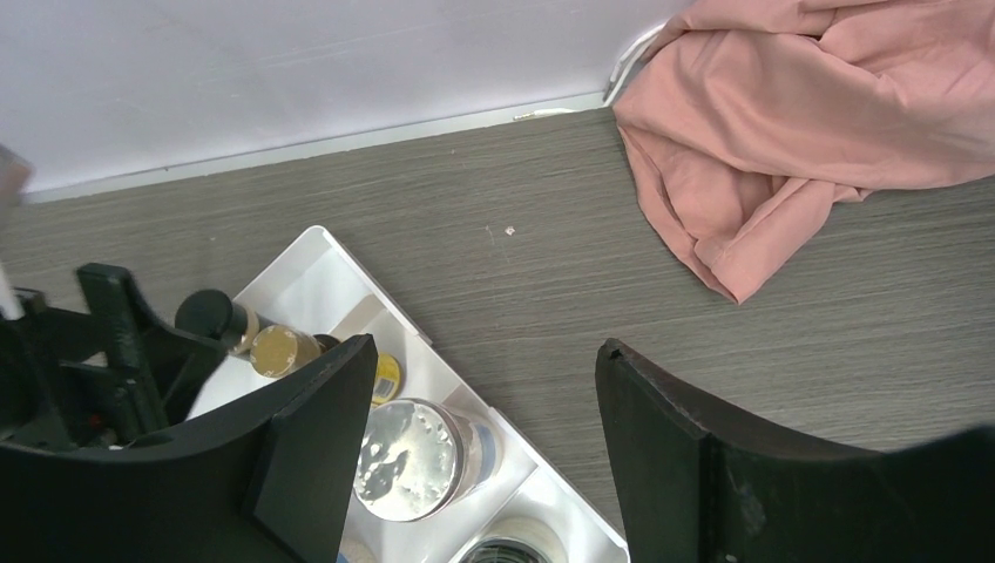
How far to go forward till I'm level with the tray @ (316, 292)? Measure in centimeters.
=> 20 cm
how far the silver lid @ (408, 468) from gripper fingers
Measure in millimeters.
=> 119 mm
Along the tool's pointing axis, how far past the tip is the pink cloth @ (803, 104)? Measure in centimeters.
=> 22 cm
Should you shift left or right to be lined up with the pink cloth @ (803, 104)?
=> Right
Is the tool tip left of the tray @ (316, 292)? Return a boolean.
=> False
